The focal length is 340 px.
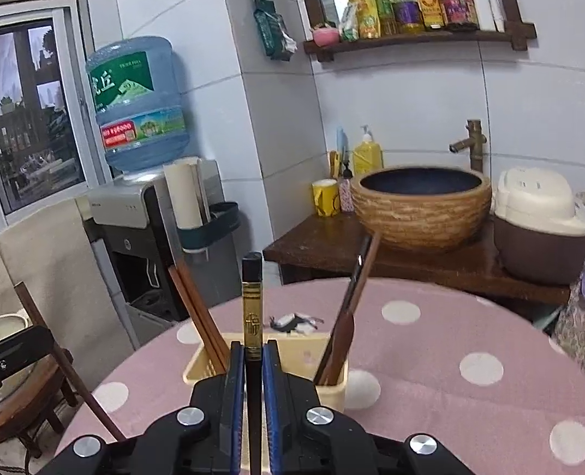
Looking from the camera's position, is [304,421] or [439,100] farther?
[439,100]

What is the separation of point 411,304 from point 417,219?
20.3 centimetres

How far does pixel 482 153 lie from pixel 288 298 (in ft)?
2.539

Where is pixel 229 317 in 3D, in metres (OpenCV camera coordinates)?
(-0.119, 0.153, 0.620)

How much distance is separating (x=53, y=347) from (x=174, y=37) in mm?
1004

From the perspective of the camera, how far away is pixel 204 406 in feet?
0.260

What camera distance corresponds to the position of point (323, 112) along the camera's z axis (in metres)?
1.156

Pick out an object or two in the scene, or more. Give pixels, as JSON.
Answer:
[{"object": "gold band", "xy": [252, 350]}]

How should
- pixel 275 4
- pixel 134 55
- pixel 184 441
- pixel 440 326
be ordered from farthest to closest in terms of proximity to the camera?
pixel 275 4 > pixel 134 55 > pixel 440 326 > pixel 184 441

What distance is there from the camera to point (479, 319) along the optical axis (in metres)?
0.500

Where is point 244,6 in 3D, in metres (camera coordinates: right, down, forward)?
(-0.112, -0.662, 0.787)

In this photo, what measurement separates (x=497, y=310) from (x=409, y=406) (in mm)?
274

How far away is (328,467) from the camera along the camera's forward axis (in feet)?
0.194

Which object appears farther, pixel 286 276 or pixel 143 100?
pixel 286 276

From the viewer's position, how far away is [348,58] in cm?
102.4

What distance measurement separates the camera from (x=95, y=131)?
0.960 meters

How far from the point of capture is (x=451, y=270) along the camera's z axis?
0.662 m

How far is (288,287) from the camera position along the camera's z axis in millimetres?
703
